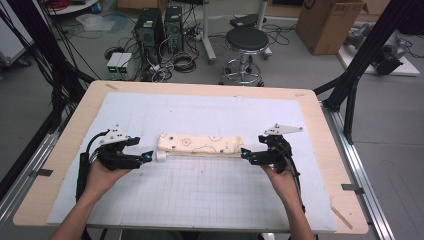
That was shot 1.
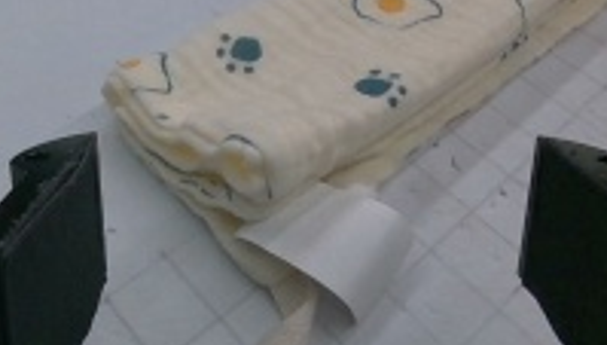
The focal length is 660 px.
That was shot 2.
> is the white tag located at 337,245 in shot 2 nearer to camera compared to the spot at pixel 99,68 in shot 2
yep
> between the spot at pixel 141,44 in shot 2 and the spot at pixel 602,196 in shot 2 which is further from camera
The spot at pixel 141,44 in shot 2 is further.
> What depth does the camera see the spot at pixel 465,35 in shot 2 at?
About 21.5cm.
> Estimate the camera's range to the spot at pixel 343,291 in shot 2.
Looks like 16.8cm.
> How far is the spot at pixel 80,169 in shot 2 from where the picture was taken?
About 8.9cm from the camera.
